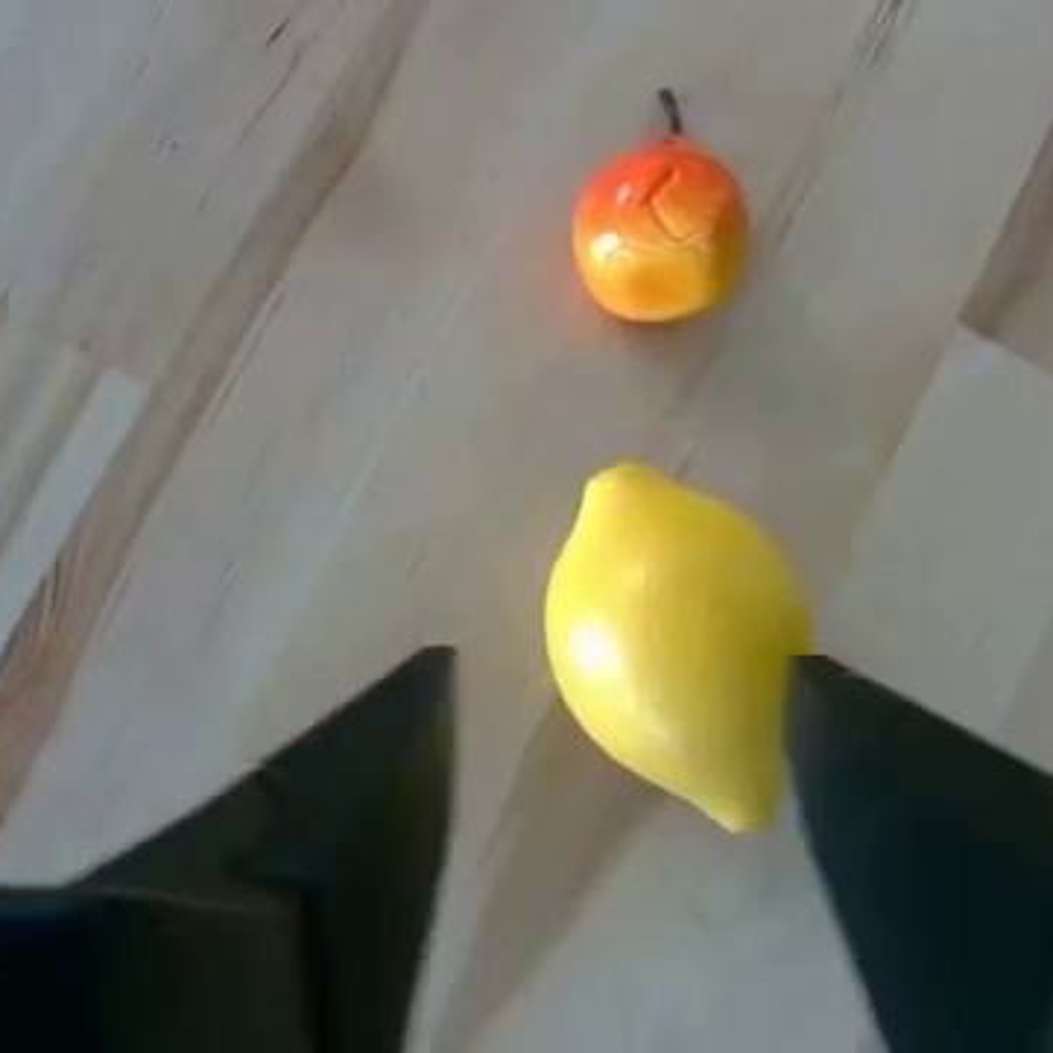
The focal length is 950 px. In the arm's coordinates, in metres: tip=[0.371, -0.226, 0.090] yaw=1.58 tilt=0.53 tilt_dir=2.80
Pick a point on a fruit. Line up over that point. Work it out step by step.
Fruit: pixel (662, 229)
Going straight down, the gripper lands at: (510, 691)
Gap right in the image: about 0.021 m
Gap up in the image: about 0.079 m
Image right, in the arm's axes = (cos(yaw), sin(yaw)) = (cos(1.58), sin(1.58)) = (-0.009, 1.000)
Image up, in the arm's axes = (-sin(yaw), cos(yaw)) = (-1.000, -0.009)
Move = gap right * image right + gap up * image up = 0.021 * (-0.009, 1.000) + 0.079 * (-1.000, -0.009) = (-0.079, 0.020) m
Target = tip + move = (0.371, -0.226) + (-0.079, 0.020) = (0.292, -0.206) m
Distance to move = sqrt((-0.079)^2 + 0.020^2) = 0.081 m
Lined up before the move (within 0.02 m)? 0.081 >= 0.02, so no
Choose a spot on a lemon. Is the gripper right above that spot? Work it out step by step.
Lemon: pixel (677, 612)
Going straight down, the gripper lands at: (510, 691)
Gap right in the image: about 0.019 m
Gap up in the image: about 0.013 m
Image right, in the arm's axes = (cos(yaw), sin(yaw)) = (cos(1.58), sin(1.58)) = (-0.009, 1.000)
Image up, in the arm's axes = (-sin(yaw), cos(yaw)) = (-1.000, -0.009)
Move = gap right * image right + gap up * image up = 0.019 * (-0.009, 1.000) + 0.013 * (-1.000, -0.009) = (-0.013, 0.019) m
Target = tip + move = (0.371, -0.226) + (-0.013, 0.019) = (0.358, -0.207) m
Distance to move = sqrt((-0.013)^2 + 0.019^2) = 0.023 m
Lined up (within 0.02 m)? 0.023 >= 0.02, so no
